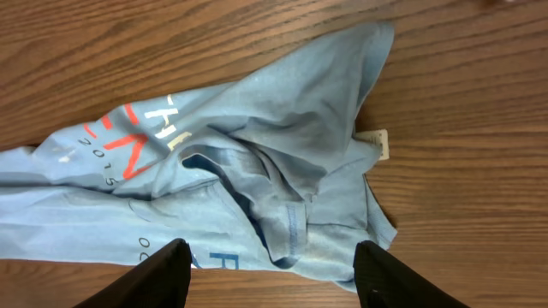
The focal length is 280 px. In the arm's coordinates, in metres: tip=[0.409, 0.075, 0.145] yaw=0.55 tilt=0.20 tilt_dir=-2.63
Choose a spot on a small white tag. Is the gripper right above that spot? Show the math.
Small white tag: pixel (375, 137)
Going straight down, the gripper lands at: (305, 131)
Offset right in the image ~ 0.054 m
Offset up in the image ~ -0.009 m
Image right, in the arm's axes = (cos(yaw), sin(yaw)) = (cos(0.55), sin(0.55)) = (0.853, 0.523)
Image up, in the arm's axes = (-sin(yaw), cos(yaw)) = (-0.523, 0.853)
Move = offset right * image right + offset up * image up = 0.054 * (0.853, 0.523) + (-0.009) * (-0.523, 0.853) = (0.051, 0.021) m
New position = tip + move = (0.409, 0.075) + (0.051, 0.021) = (0.460, 0.096) m
Distance to move = sqrt(0.051**2 + 0.021**2) = 0.055 m
Lined up (within 0.02 m)? 0.055 >= 0.02, so no
